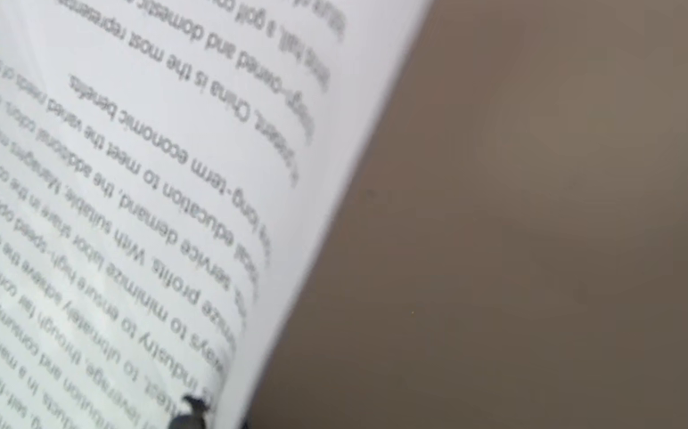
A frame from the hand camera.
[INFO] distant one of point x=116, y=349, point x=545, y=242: Point x=116, y=349.
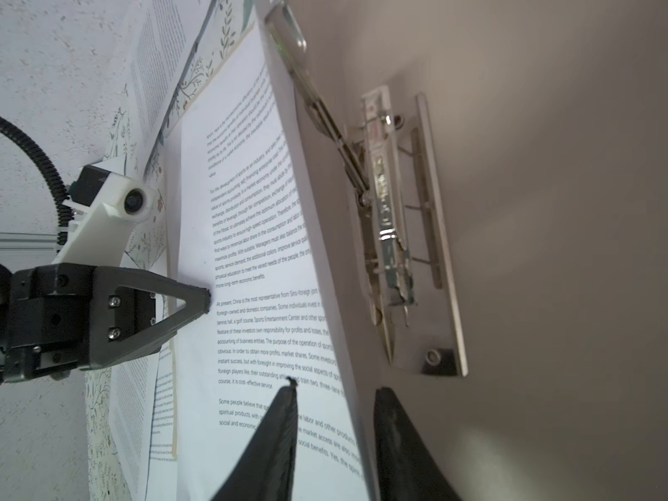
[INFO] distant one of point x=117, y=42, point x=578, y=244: Point x=117, y=42.
